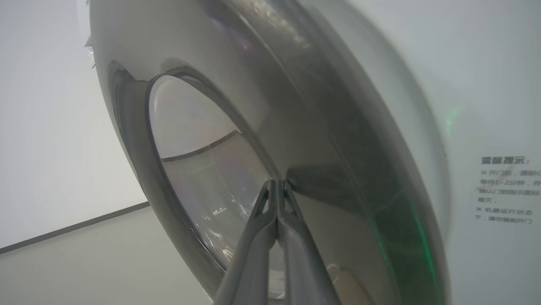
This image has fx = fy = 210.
Looking at this photo, would you say the point at [466, 227] is nearer to the camera than the point at [479, 148]?
no
Find the distance between the point at [491, 217] and the point at [461, 229]. Report lengths in mm. Leave out the unit.
26
Checking: how far is the point at [461, 229] from my camera right now? Report lengths in mm. Leave out the unit.
157
How far is the point at [491, 217] from me, looking through this camera? Report lengths in mm. Leave out the unit.
136
